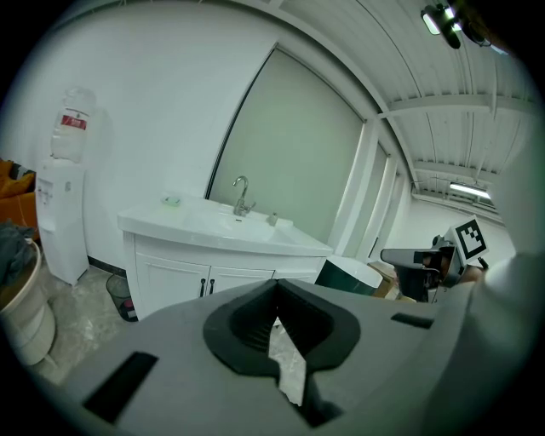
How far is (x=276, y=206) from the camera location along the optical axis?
3.934 ft

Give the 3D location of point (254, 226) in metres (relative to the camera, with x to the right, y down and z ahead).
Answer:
(-0.134, 0.064, 0.866)

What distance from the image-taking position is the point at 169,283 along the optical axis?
385 millimetres

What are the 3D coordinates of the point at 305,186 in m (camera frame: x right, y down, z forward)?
(0.322, -0.322, 1.272)

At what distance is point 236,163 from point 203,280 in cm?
84.4

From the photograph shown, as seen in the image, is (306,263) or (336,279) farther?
(336,279)

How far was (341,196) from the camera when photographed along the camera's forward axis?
1.555 m

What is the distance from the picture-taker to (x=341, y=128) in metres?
1.259

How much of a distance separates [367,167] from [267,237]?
1552 millimetres

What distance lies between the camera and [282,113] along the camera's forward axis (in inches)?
37.87

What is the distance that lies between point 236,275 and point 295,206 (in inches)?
37.08

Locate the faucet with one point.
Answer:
(240, 195)

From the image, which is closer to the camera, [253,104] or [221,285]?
[221,285]

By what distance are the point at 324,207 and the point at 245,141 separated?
110.9 cm

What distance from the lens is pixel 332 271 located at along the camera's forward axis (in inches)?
34.54

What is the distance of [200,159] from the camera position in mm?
703

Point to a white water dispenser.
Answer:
(60,214)

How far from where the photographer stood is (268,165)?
105.8cm

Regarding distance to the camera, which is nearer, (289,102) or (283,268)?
(283,268)
